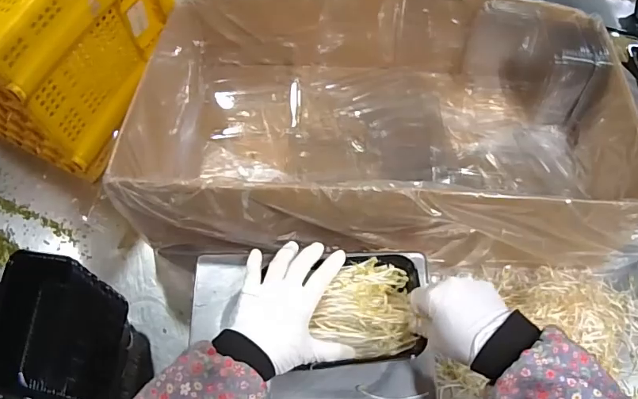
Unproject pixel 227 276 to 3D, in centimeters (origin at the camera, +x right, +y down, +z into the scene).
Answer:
(-11.8, 9.7, 61.2)

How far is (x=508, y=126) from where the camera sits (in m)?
0.806

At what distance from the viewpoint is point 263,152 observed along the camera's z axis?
81.5cm

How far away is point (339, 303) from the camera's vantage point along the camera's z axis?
0.500m

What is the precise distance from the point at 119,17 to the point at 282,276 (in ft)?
1.682

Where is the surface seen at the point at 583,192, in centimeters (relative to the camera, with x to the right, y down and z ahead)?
(45.0, -1.7, 74.7)

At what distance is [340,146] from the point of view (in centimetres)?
81.4

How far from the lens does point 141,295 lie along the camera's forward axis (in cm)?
71.6

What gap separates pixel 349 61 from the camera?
906 millimetres

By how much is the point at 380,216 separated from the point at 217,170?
32.9 cm

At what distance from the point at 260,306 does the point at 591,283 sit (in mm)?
492

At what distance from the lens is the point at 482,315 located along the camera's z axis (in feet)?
1.321

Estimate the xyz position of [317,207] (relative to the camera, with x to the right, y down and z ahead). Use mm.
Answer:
(-2, 10, 569)

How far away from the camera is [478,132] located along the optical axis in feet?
2.669

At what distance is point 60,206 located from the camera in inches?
31.64

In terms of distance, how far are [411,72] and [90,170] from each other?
2.045 feet
